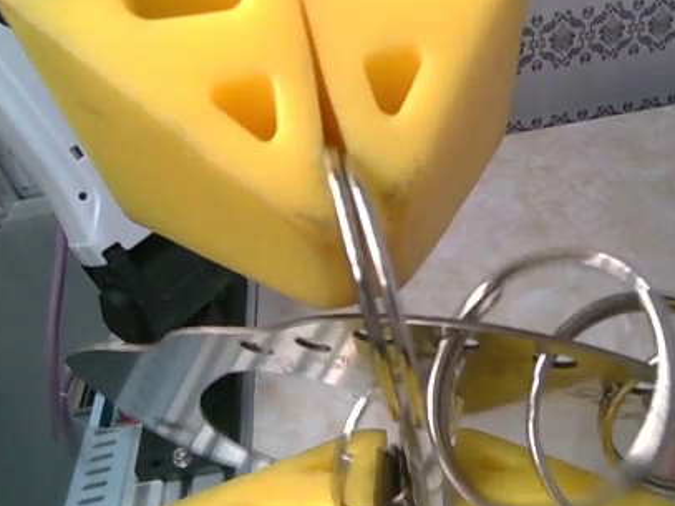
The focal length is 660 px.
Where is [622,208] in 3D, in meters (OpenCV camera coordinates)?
(0.272, -0.042, 0.595)

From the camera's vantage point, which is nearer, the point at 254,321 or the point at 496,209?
the point at 254,321

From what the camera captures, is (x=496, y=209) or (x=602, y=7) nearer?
(x=496, y=209)

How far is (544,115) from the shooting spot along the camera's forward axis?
78.1 cm

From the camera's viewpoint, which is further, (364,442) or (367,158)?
(364,442)

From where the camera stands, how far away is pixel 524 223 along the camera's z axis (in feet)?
1.985

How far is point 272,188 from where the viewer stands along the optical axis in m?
0.054

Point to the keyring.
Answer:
[372, 259]

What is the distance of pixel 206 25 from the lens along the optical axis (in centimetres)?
5.6

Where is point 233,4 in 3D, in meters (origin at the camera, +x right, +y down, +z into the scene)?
(-0.010, -0.025, 0.065)

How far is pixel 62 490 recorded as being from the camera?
1.620 ft

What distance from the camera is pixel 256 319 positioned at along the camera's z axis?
0.581 meters

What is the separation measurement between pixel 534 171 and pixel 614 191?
0.278 ft

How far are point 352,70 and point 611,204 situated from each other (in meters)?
0.604

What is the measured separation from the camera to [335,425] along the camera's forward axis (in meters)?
0.485

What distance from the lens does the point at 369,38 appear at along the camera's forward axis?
56mm

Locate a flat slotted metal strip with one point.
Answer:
(239, 359)

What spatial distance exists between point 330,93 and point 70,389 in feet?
1.855

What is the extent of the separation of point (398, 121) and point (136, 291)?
0.405 meters
